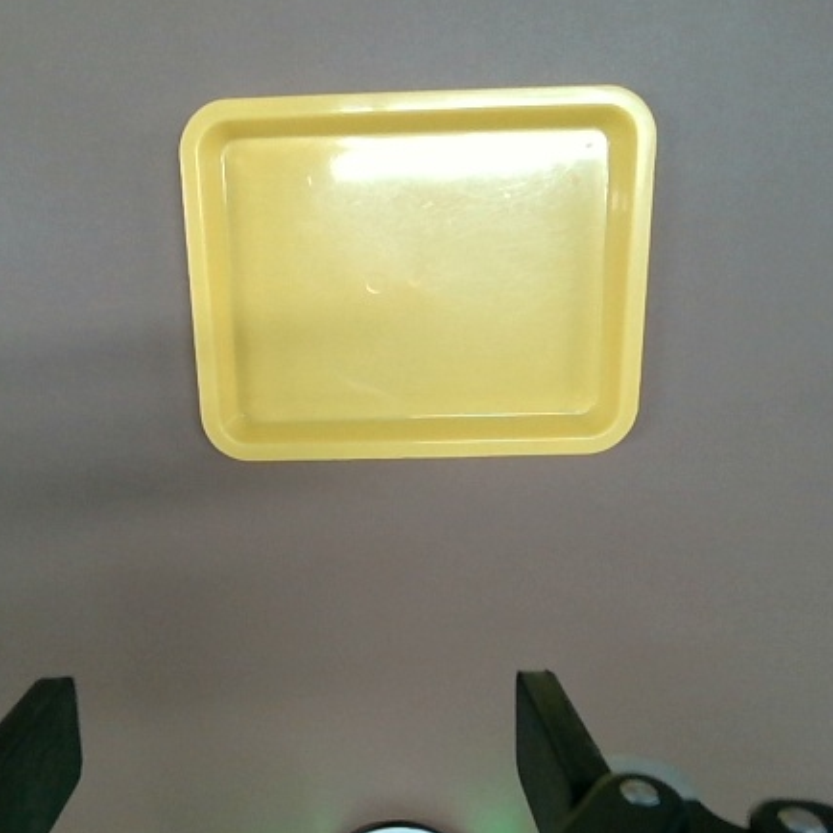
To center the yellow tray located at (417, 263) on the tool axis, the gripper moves 67 mm to the right and 127 mm up.
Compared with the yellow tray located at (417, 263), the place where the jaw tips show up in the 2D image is lower.
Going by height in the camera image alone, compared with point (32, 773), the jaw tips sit higher.
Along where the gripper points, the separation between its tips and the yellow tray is 416 mm.
